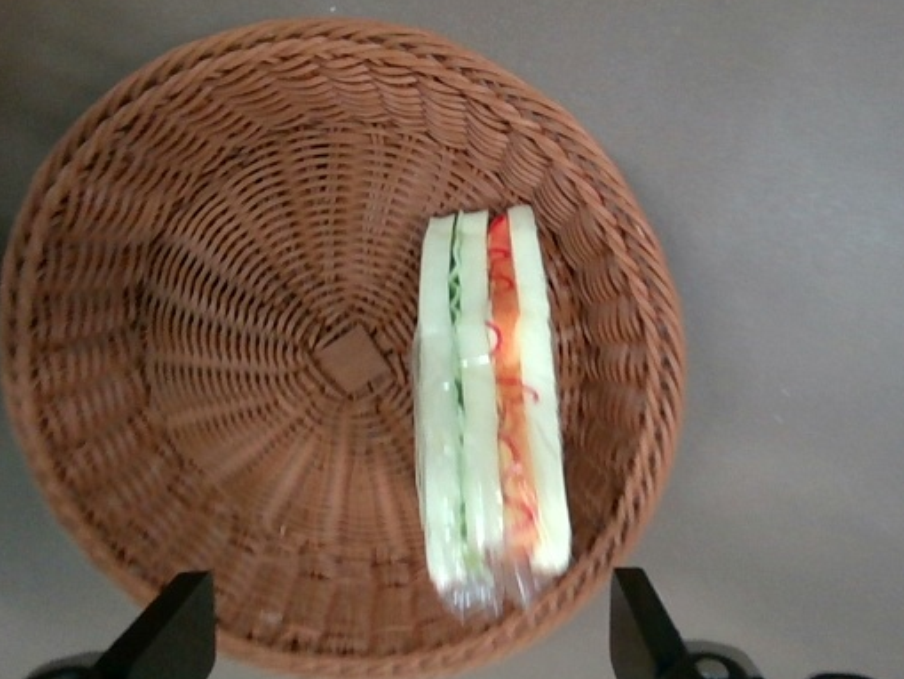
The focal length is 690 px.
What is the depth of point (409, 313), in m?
0.320
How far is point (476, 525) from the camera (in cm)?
23.0
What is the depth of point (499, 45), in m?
0.307
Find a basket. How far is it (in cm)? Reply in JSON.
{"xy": [210, 287], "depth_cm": 32.2}
